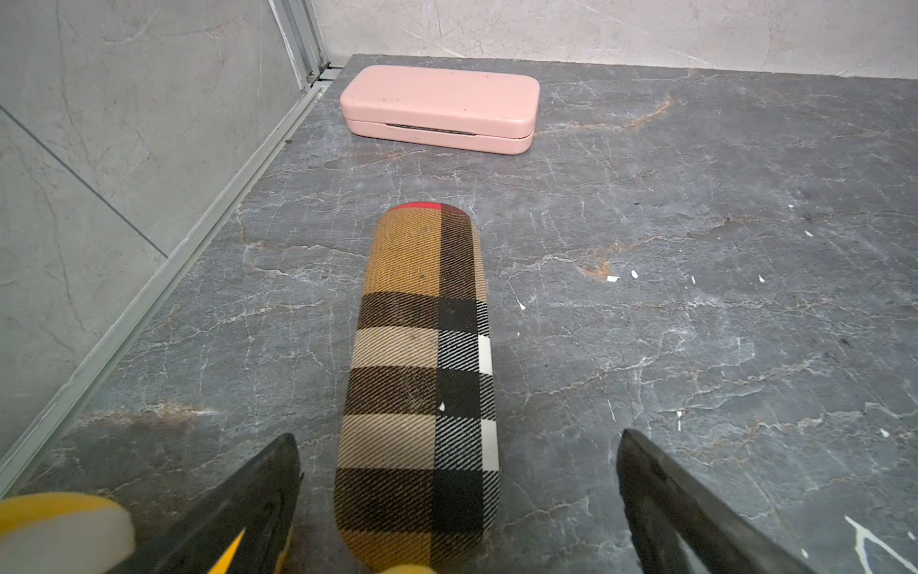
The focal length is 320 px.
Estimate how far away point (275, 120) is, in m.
0.364
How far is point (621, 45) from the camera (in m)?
0.360
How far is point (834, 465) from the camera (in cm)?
13.3
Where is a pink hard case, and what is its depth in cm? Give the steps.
Location: (440, 107)
Endpoints: (339, 99), (536, 117)
Size in pixels = sqrt((536 - 339)^2 + (117 - 99)^2) = 198 px
True size: about 15.9 cm
Distance from the camera = focal length * true size / size in pixels = 320 * 15.9 / 198 = 25.7 cm
